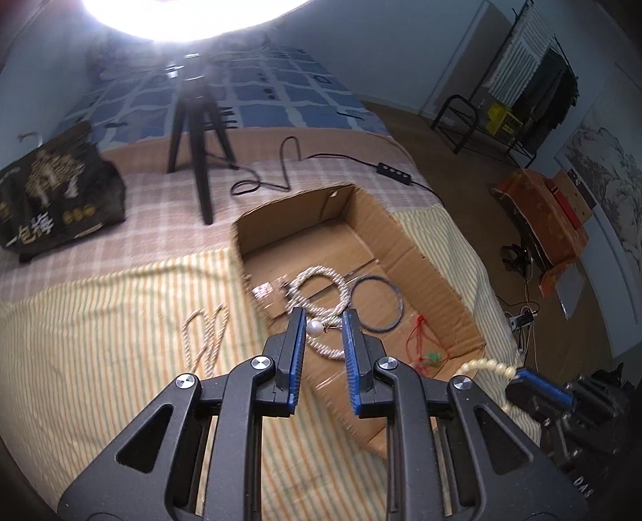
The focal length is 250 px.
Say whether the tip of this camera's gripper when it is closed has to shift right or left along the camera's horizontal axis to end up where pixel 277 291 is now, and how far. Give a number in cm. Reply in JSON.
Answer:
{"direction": "left", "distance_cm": 4.5}

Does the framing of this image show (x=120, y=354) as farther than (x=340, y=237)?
No

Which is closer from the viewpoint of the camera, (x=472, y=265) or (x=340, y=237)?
(x=340, y=237)

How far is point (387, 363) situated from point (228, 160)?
348 mm

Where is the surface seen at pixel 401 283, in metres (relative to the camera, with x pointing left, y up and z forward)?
(-0.098, -0.037, 0.293)

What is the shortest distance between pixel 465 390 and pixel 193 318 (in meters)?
0.236

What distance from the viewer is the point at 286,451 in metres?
0.172

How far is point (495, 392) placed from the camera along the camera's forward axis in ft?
0.814

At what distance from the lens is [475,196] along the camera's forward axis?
1.243 metres

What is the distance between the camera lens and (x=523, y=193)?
1134 millimetres

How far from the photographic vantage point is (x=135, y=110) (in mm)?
389

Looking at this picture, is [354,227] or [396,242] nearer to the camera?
[396,242]

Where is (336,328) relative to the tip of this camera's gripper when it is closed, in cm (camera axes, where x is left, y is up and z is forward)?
(-1.5, -4.3, 11.8)

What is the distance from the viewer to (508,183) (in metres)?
1.218

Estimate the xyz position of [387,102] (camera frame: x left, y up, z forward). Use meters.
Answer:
(-0.510, 1.172, 1.623)

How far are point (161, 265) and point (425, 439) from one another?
10.71 inches

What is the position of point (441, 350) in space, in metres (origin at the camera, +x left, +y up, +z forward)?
(-0.148, -0.120, 0.264)

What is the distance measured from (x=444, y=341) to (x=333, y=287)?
15.6cm

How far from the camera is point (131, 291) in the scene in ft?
0.675

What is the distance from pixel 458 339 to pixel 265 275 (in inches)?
9.24

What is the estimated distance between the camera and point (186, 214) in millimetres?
282

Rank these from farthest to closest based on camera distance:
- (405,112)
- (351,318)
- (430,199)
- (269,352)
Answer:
(405,112), (430,199), (351,318), (269,352)

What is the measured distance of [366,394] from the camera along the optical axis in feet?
0.220

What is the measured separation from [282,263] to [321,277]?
4.6 centimetres

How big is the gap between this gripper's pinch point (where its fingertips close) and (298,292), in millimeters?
115

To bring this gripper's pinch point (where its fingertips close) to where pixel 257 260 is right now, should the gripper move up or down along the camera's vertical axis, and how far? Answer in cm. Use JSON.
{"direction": "up", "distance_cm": 2.7}

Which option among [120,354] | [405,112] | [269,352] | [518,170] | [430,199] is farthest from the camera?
[405,112]
